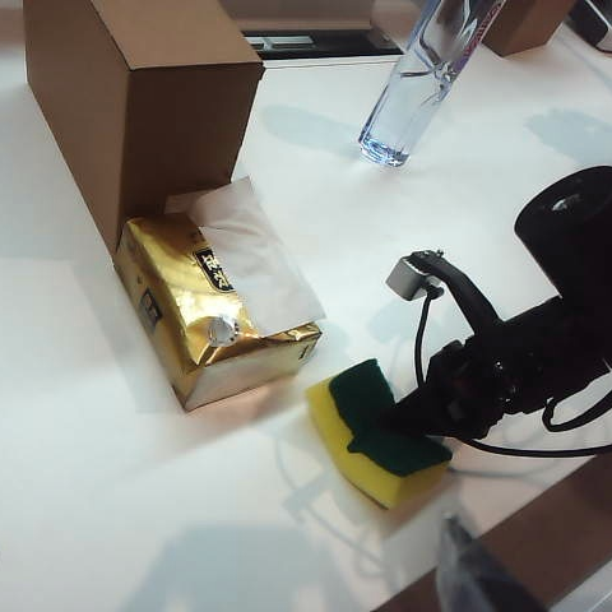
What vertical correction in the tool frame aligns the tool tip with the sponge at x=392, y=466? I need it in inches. 7.9 inches down
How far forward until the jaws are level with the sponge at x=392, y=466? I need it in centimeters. 22.5 centimeters
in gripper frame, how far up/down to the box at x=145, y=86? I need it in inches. 1.1 inches up
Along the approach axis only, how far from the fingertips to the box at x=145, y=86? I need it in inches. 11.7 inches
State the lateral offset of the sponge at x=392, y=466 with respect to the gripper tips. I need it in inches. 3.5 inches to the right
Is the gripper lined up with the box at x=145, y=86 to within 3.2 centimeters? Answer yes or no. no
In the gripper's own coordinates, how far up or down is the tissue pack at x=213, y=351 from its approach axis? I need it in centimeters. 12.5 centimeters down
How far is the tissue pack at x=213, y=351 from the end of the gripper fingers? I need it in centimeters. 27.8 centimeters
